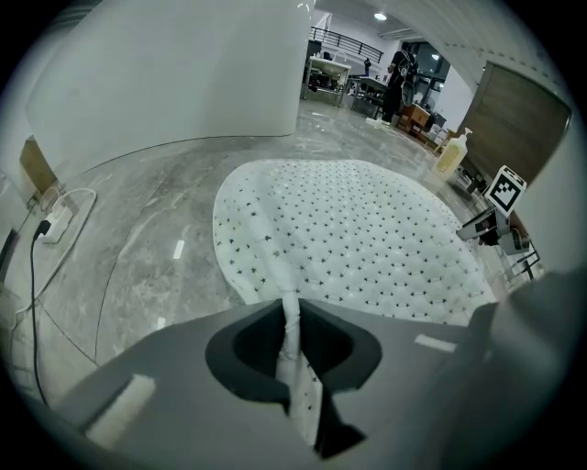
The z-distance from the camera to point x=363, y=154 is 368 mm.
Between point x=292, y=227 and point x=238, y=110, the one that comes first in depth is point x=292, y=227.
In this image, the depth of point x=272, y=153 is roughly 279 mm.
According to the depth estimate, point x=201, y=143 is 295 mm from the camera.
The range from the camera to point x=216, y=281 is 114 mm.
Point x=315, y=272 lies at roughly 131 mm from the camera.
